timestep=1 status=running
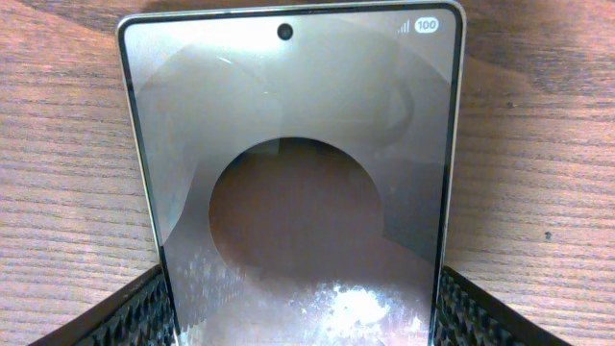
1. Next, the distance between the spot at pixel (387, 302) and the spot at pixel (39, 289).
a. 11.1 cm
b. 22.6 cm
a.
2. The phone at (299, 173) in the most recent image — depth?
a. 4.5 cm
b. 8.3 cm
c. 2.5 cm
b.
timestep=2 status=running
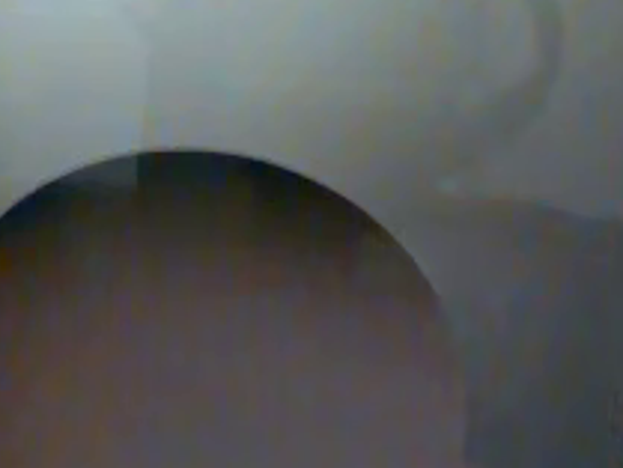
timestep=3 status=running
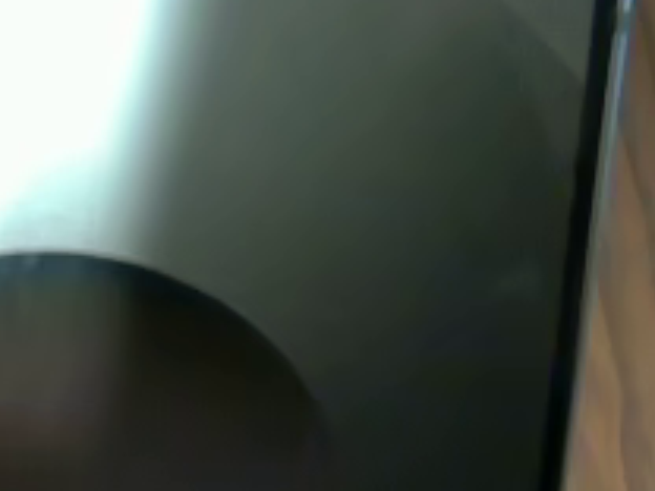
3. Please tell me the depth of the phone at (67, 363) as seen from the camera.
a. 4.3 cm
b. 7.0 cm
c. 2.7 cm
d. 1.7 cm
b.
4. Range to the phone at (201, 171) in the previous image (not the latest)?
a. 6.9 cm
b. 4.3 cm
a.
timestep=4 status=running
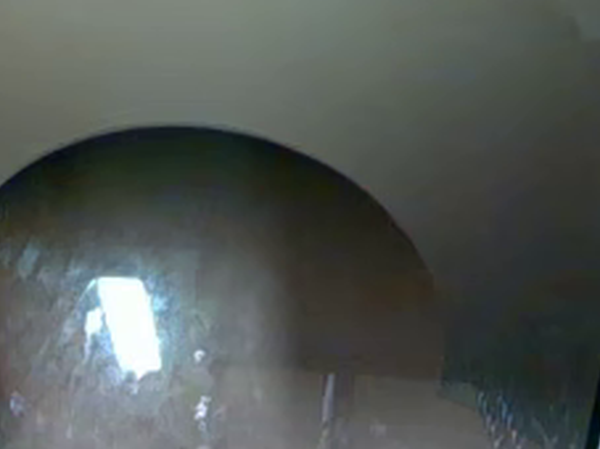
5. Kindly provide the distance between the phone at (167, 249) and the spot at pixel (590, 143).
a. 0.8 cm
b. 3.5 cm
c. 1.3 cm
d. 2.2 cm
b.
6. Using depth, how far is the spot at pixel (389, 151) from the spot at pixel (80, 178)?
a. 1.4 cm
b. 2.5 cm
b.
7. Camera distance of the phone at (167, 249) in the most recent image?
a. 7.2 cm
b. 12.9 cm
a.
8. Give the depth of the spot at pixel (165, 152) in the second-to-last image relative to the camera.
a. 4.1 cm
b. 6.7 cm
b.
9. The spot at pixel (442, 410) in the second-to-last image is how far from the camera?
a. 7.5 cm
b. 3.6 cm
a.
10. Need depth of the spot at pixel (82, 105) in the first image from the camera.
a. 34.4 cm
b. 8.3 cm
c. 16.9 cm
b.
